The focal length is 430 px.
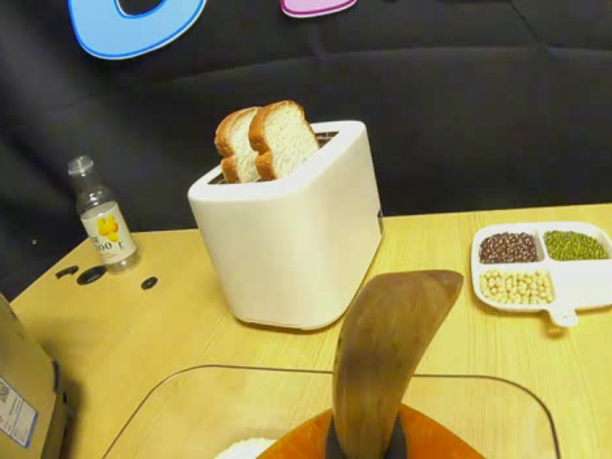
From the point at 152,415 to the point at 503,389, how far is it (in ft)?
0.974

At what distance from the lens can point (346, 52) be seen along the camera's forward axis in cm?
55.7

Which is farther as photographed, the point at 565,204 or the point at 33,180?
the point at 33,180

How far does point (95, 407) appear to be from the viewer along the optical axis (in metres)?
0.351

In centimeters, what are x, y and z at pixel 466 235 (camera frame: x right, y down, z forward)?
(20.0, 0.8, 49.7)

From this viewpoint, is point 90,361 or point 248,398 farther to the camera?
point 90,361

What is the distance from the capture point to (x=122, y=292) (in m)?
0.569

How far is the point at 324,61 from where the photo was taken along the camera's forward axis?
22.47 inches

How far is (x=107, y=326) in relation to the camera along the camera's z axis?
49.2 centimetres

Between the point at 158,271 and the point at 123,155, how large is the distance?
280 mm

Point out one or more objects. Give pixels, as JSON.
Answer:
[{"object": "wooden spoon", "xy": [388, 348]}]

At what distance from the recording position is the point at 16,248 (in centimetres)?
94.3

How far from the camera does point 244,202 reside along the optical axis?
1.093 feet

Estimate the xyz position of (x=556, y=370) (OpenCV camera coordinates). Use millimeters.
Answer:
(192, 127, 267)

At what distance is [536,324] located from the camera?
1.060ft

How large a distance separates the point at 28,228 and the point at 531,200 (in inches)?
44.56

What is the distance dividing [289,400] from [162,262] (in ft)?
1.278

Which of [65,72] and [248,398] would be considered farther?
[65,72]
